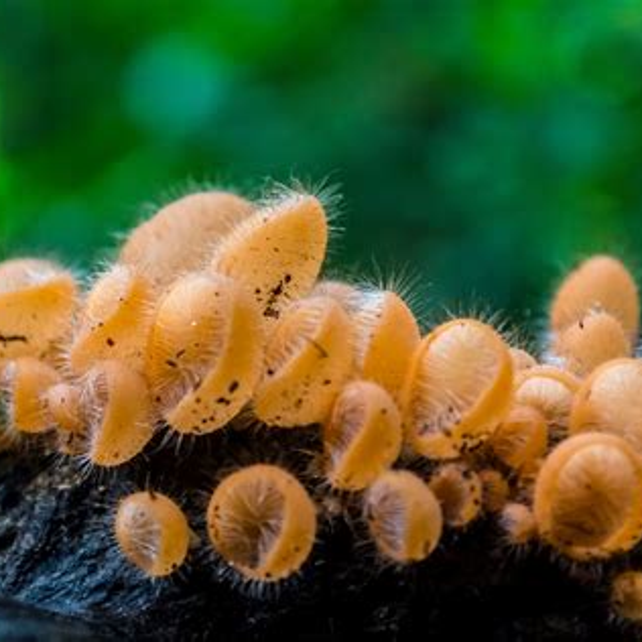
Input: What's your best estimate of how long the cup-shaped mushroom cap at [204, 352] is? Tell me briefly.
Output: I make the cup-shaped mushroom cap at [204, 352] about 0.021 meters.
